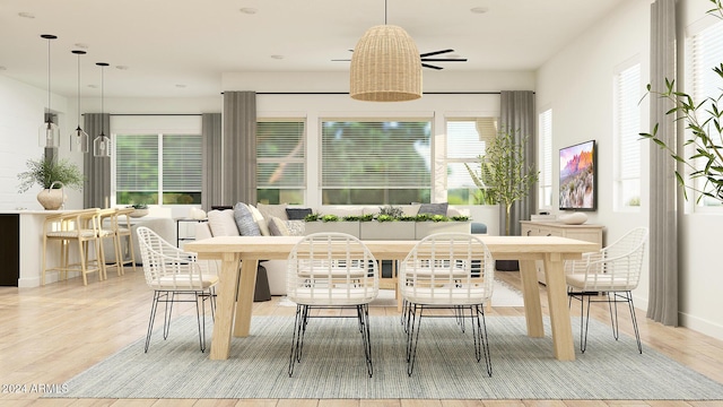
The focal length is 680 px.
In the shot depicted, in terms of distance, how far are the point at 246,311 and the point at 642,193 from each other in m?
3.71

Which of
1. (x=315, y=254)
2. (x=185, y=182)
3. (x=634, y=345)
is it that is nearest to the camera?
(x=315, y=254)

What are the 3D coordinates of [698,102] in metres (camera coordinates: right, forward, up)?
(2.59, 5.21, 0.78)

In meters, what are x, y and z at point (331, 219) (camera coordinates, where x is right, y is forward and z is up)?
(-0.23, 5.31, -0.13)

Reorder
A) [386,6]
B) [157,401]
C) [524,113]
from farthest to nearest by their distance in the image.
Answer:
1. [524,113]
2. [386,6]
3. [157,401]

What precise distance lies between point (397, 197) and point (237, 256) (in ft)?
21.5

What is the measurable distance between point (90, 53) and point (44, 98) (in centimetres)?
324

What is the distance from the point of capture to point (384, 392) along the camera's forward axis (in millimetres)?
3334

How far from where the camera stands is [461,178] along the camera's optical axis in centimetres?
1032

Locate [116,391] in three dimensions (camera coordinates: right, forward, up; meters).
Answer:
(-1.21, 3.35, -0.93)

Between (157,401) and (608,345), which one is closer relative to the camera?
(157,401)

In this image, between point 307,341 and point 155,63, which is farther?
point 155,63

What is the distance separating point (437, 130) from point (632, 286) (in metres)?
6.21

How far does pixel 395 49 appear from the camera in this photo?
13.5 feet

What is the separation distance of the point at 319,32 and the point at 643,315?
4.63m

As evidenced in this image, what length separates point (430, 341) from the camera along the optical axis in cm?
456

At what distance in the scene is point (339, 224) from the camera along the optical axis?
5227 mm

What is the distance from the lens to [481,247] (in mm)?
3654

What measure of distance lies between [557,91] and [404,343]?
551 centimetres

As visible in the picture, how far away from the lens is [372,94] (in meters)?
4.71

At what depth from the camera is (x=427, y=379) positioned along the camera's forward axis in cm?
360

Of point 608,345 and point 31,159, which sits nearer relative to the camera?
point 608,345

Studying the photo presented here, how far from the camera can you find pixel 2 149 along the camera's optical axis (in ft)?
33.7
